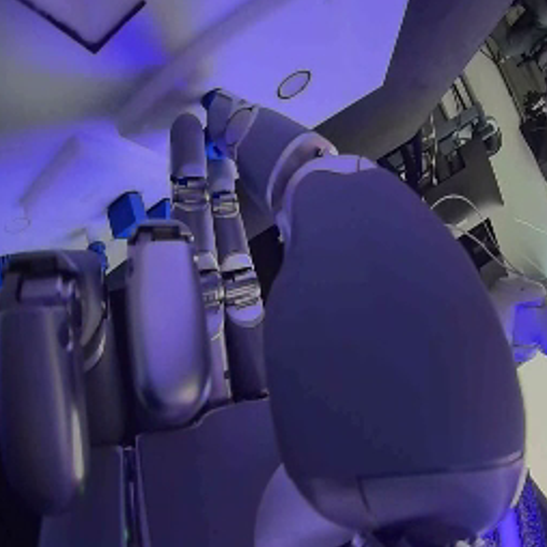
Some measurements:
Can you tell how far the surface at 367,91 is from the camera?
A: 23.1 cm B: 14.2 cm C: 37.7 cm
-> A: 23.1 cm
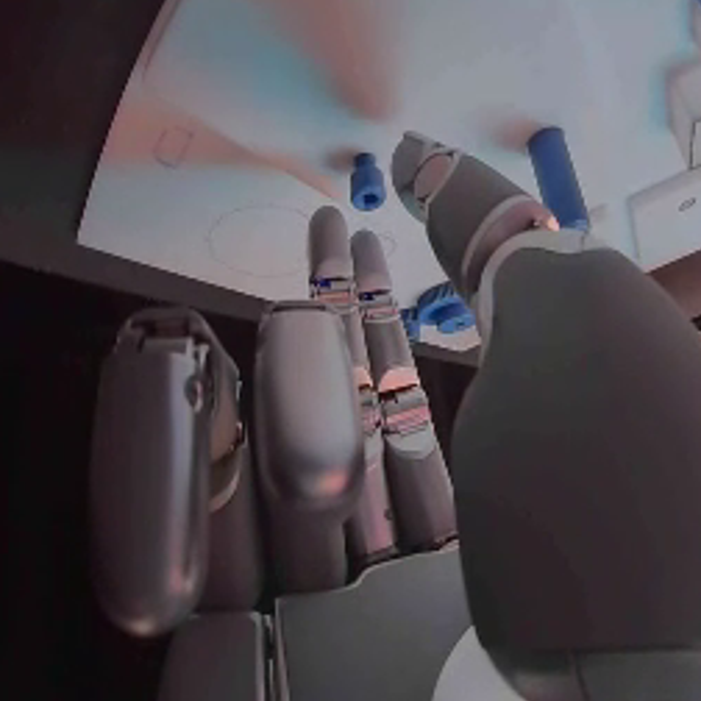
Can you tell how far the surface at 660,165 is from the camera?
A: 7.5 cm B: 15.1 cm
-> B: 15.1 cm
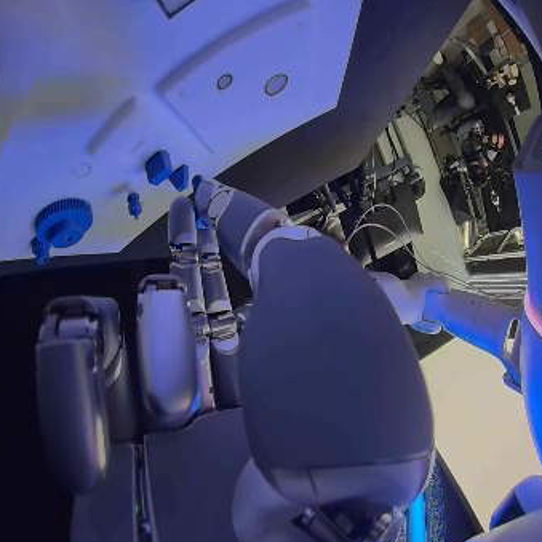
Can you tell how far the surface at 74,179 is from the camera?
A: 12.7 cm B: 7.6 cm
-> A: 12.7 cm
